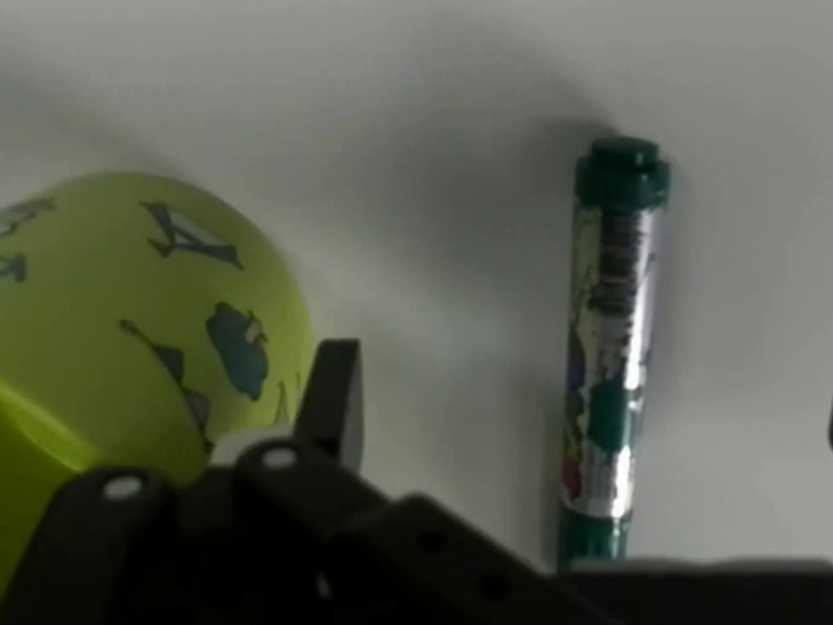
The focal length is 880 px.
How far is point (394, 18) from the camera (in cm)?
18.5
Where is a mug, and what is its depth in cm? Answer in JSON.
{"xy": [63, 310], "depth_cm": 14.0}
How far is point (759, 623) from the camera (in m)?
0.088
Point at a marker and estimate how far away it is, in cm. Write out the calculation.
Location: (611, 347)
Edge pixels: (566, 350), (648, 355)
Span in the image = √((648 − 566)² + (355 − 350)²) = 82 px
Actual span ≈ 1.8 cm
Depth = focal length × actual span / span in the image = 880 × 1.8 / 82 = 19.3 cm
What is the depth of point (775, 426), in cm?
21.2
